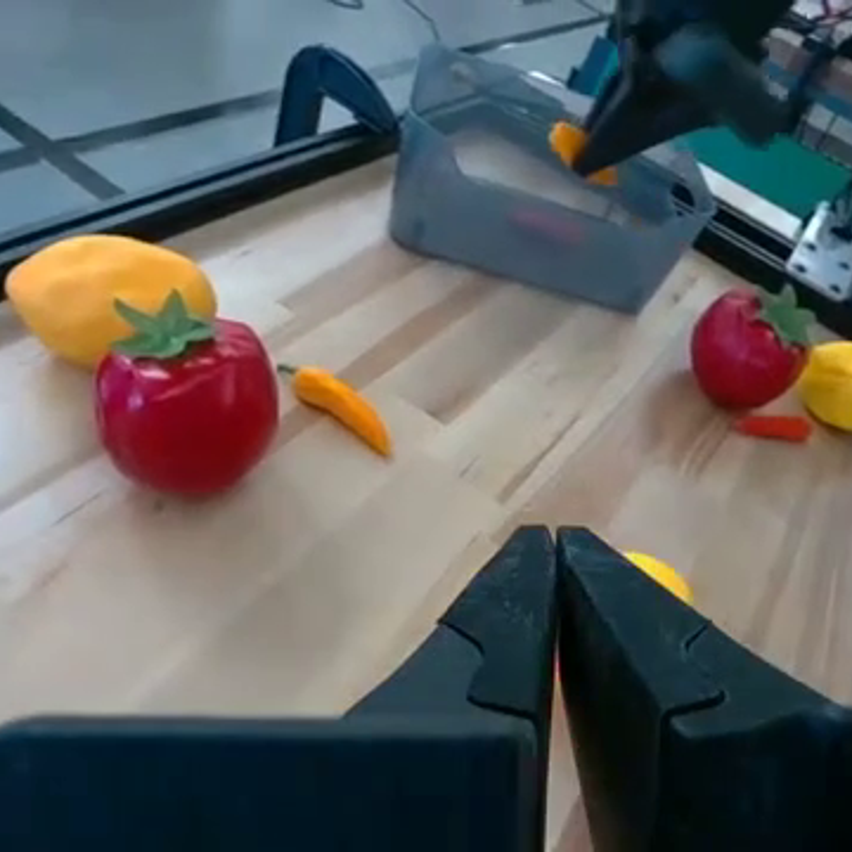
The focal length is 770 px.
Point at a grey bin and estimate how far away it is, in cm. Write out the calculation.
Pixel: (498, 211)
Opposite edges: (404, 141), (698, 232)
Size in pixels = √((698 - 404)² + (232 - 141)²) = 308 px
Real size ≈ 18.2 cm
Depth = focal length × real size / size in pixels = 770 × 18.2 / 308 = 45.5 cm
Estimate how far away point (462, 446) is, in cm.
37.0
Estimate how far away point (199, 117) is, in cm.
224.8
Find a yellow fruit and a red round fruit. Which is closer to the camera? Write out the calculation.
Yellow fruit: at (93, 270), depth ≈ 29.6 cm
Red round fruit: at (751, 327), depth ≈ 43.3 cm
Depths: 29.6 < 43.3
Closer to the camera: yellow fruit
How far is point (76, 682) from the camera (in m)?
0.24
